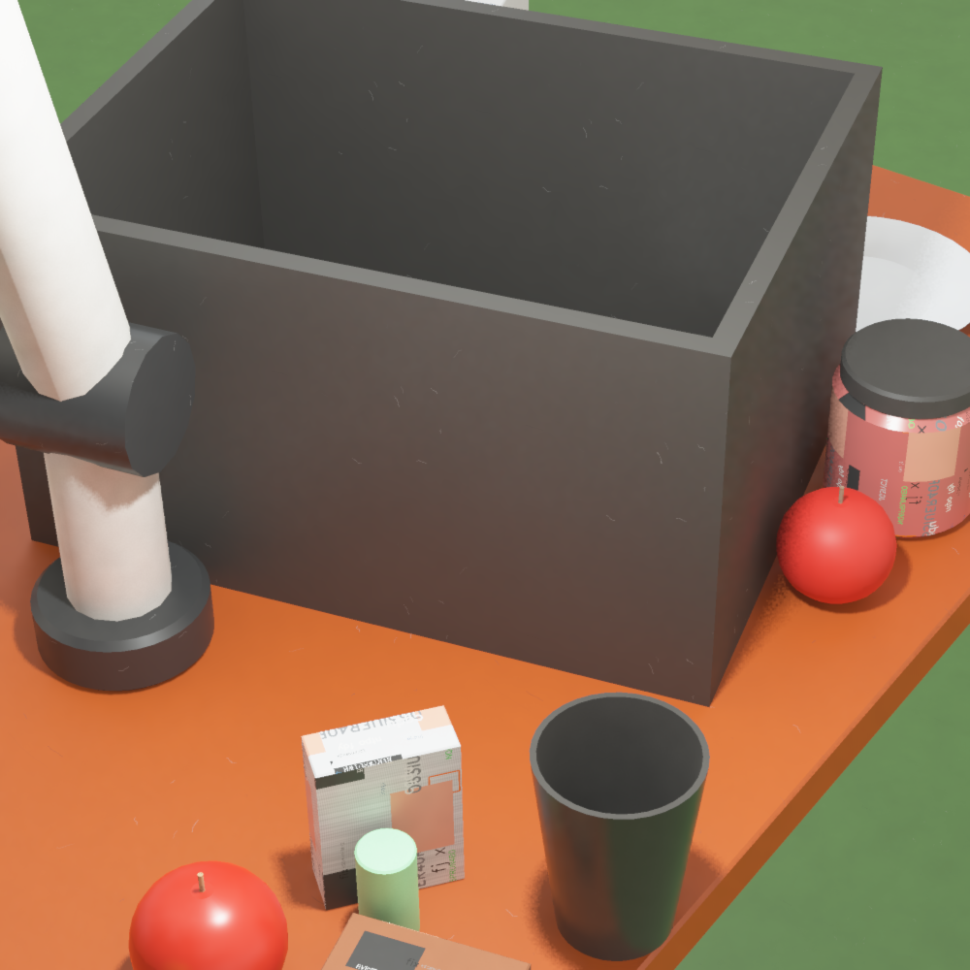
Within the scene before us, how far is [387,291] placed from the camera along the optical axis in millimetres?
1119

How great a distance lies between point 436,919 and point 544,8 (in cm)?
279.0

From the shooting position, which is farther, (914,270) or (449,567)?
(914,270)

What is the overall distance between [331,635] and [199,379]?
15.9 cm

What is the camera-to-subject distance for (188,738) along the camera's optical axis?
1190mm

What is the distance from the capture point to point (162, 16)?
3705 millimetres

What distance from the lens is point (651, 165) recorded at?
1365 millimetres

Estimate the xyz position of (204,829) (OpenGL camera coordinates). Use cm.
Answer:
(-13.8, -16.9, -113.9)

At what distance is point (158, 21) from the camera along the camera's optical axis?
368.9 cm

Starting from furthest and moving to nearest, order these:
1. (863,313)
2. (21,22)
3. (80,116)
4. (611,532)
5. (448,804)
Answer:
(863,313) → (80,116) → (611,532) → (448,804) → (21,22)

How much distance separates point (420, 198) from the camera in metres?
1.44

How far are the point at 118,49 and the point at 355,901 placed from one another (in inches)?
106.78

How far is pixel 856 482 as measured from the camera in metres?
1.29

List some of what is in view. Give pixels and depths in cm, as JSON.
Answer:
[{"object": "jar", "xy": [904, 423], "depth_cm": 125.8}, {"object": "cylinder", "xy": [388, 878], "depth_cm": 104.6}]

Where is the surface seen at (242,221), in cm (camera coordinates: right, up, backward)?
(-15.3, 16.6, -146.7)

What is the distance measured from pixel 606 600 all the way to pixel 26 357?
31.5 centimetres

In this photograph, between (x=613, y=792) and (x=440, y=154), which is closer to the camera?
(x=613, y=792)

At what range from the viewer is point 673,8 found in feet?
12.14
